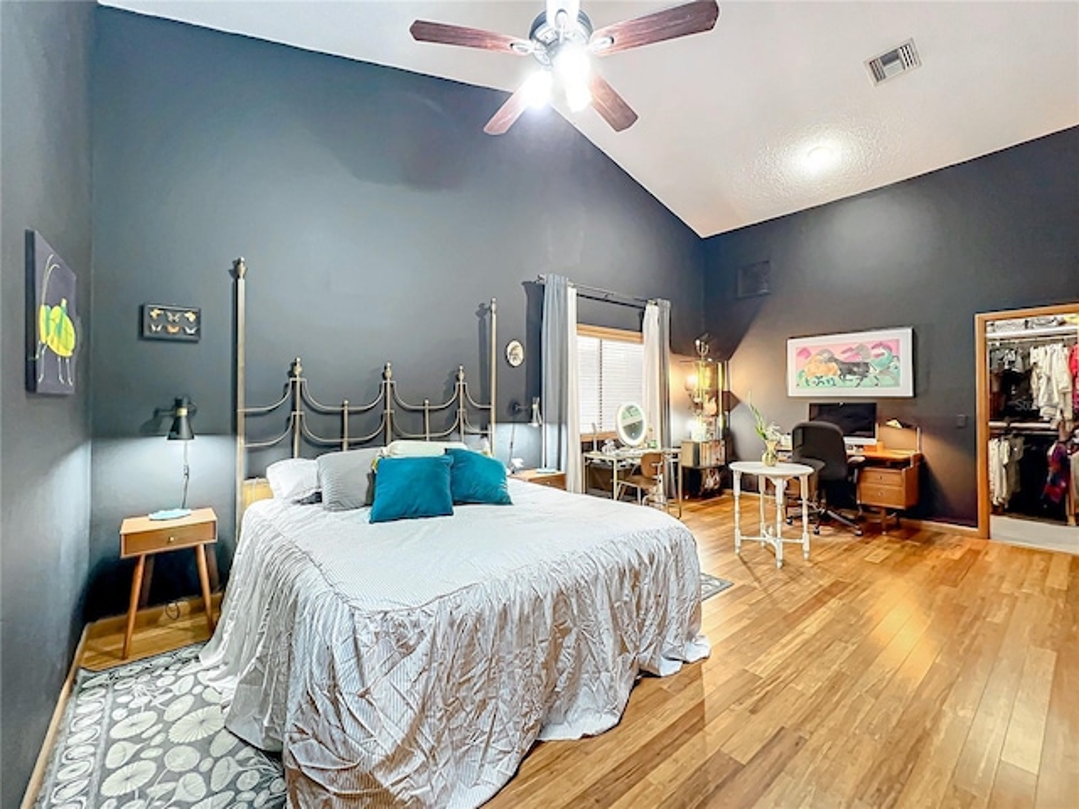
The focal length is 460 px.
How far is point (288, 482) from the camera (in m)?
2.82
